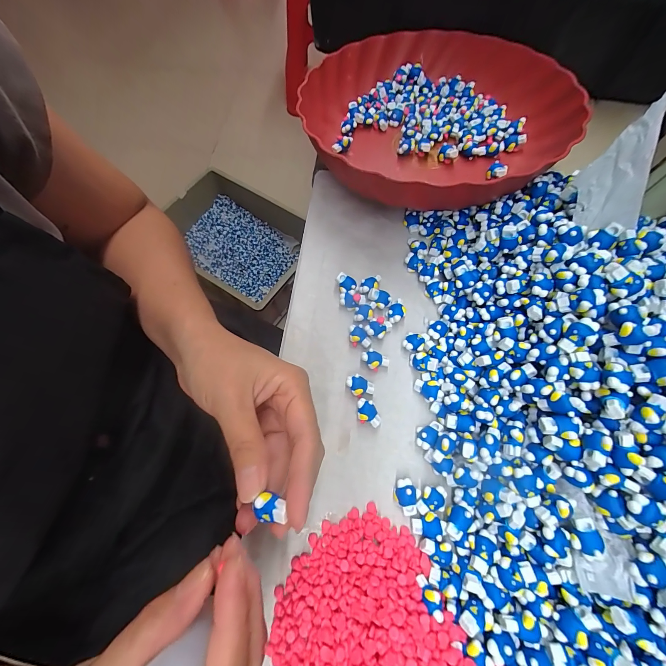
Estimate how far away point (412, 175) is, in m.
0.253
